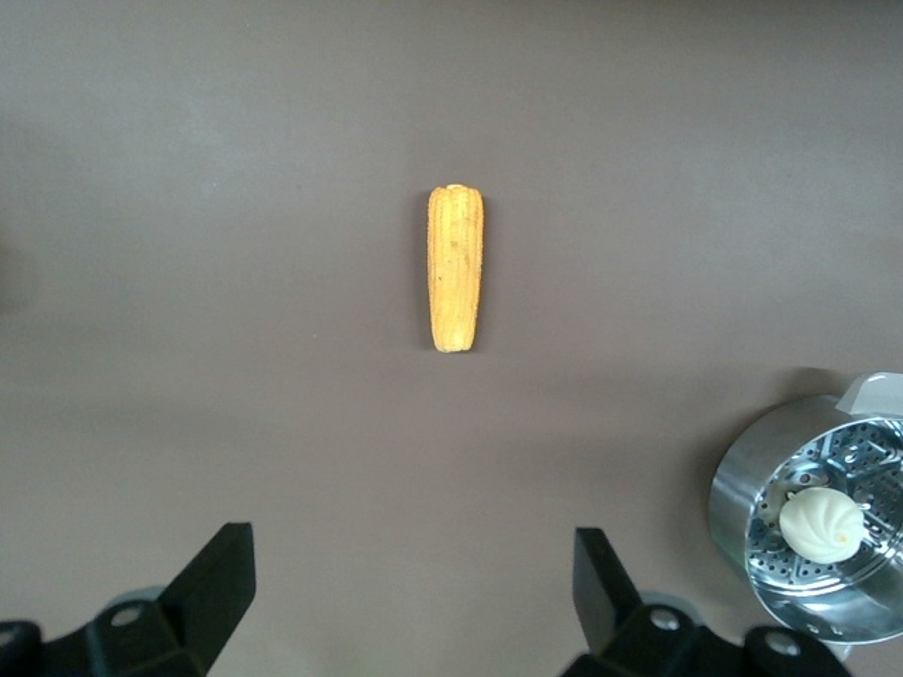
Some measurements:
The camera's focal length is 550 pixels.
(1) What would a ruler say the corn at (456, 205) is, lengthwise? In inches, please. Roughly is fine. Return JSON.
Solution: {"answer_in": 6}
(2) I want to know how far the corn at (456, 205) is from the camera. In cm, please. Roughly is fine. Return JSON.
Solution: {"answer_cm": 49}
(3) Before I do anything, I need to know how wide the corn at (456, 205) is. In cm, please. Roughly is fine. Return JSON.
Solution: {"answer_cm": 5}
